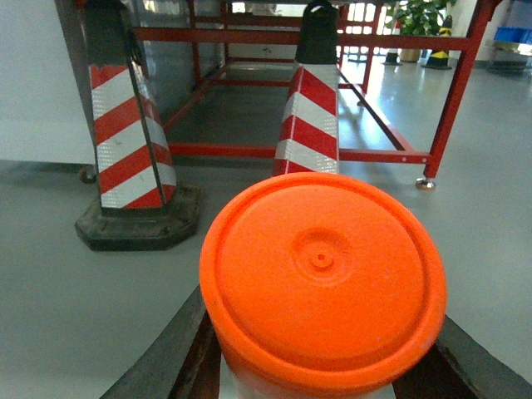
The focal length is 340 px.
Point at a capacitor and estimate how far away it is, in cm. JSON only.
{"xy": [323, 275], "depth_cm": 6.5}
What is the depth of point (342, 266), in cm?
6.5
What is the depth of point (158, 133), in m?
1.00
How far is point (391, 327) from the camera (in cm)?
6.1
